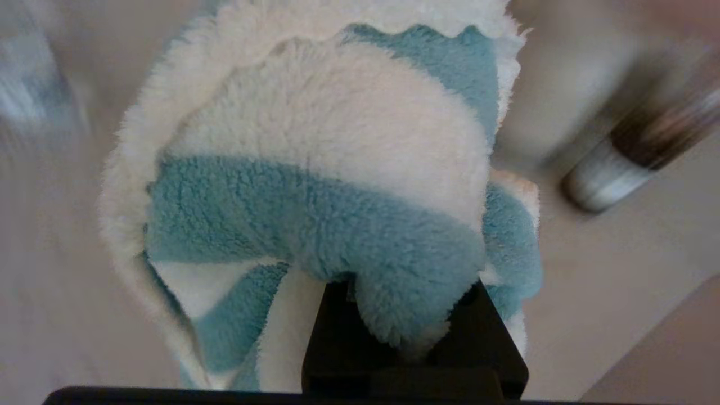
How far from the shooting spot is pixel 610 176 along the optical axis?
1.297 ft

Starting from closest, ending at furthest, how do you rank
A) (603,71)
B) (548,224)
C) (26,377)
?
1. (26,377)
2. (603,71)
3. (548,224)

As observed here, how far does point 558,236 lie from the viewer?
0.45 m

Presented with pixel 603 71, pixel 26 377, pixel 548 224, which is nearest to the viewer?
pixel 26 377

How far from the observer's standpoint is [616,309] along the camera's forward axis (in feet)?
1.34

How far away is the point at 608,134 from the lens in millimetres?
380

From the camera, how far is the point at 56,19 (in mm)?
332

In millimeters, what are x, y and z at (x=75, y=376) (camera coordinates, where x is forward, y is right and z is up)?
(279, -220, -130)

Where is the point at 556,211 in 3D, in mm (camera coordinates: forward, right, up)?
(469, 254, -5)

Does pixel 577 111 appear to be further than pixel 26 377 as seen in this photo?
Yes

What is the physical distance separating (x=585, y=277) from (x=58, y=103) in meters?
0.62

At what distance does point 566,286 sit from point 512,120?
0.656 ft

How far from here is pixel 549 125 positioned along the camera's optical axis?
1.359 feet

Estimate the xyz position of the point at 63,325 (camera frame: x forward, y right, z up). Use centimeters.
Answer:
(29.7, -24.3, -9.7)

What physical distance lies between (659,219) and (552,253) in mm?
150

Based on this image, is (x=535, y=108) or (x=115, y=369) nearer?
(x=115, y=369)

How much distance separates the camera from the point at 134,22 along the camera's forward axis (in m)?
0.37

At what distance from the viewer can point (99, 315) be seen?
30.6cm

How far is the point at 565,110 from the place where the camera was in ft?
1.29

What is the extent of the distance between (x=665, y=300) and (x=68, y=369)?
61.0 centimetres

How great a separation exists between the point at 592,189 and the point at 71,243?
1.796 feet

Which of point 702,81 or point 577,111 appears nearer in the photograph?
point 702,81

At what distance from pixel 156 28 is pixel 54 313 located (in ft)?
0.97
